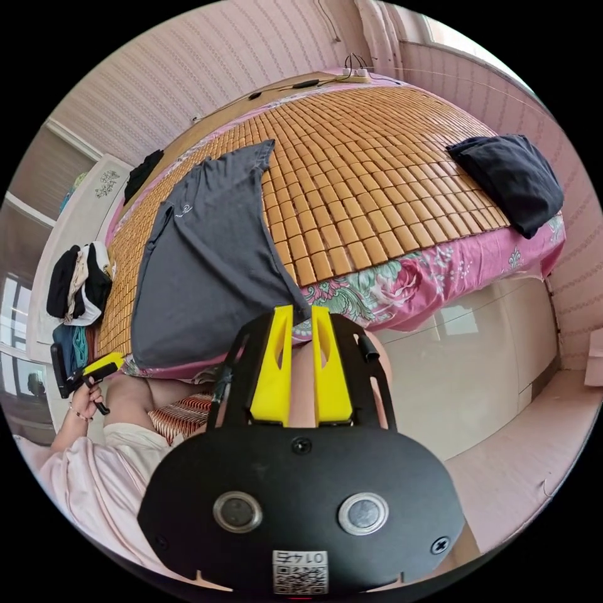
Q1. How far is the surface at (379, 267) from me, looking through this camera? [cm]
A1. 21.0 centimetres

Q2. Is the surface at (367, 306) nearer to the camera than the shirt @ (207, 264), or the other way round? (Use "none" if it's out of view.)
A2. The surface at (367, 306)

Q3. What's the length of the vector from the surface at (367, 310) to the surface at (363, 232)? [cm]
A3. 10.7 centimetres

